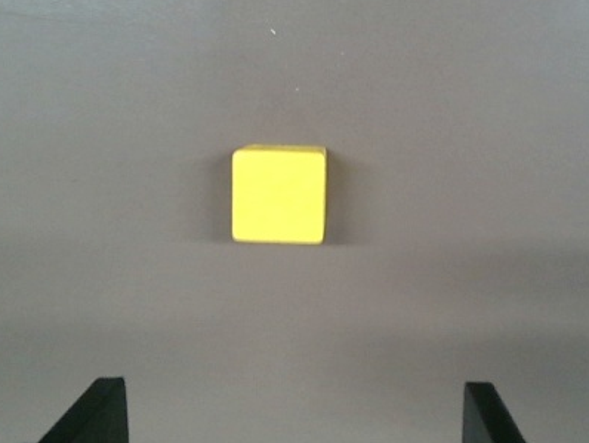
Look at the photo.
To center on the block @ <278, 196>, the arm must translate left.
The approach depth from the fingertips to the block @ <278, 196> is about 14.8 centimetres.
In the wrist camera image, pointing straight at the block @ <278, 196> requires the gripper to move up.
